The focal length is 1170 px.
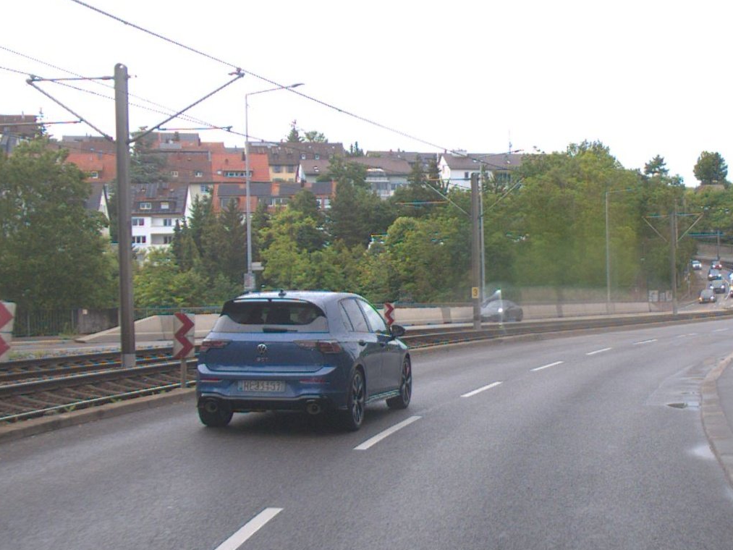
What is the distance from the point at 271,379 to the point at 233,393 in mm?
397

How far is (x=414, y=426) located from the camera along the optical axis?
12744mm

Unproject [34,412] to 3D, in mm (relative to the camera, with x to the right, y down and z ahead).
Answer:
(-4130, 1646, 15016)

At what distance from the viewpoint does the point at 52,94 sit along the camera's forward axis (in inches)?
942

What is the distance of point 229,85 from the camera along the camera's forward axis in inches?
900

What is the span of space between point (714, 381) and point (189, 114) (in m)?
9.98

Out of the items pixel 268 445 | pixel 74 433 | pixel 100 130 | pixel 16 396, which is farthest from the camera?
pixel 100 130

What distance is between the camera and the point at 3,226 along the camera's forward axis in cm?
4371

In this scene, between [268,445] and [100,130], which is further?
[100,130]

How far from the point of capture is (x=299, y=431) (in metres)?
12.4

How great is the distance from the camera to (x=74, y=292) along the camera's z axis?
47.9 metres

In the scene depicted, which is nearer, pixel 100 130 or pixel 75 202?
pixel 100 130

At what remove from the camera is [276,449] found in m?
11.1

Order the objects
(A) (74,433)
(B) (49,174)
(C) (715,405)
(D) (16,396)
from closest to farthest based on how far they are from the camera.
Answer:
(A) (74,433) < (C) (715,405) < (D) (16,396) < (B) (49,174)

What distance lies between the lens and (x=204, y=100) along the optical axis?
2294cm

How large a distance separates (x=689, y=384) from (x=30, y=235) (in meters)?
30.6

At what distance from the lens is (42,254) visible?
44.2 meters

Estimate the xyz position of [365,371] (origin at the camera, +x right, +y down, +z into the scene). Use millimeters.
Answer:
(-11, 999, 12686)

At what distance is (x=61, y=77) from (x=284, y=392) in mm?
14217

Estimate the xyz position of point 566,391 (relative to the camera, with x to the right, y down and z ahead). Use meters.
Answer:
(3.02, 1.69, 17.41)

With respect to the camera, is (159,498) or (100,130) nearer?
(159,498)

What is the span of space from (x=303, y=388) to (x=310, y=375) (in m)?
0.14

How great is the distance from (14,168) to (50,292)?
494cm
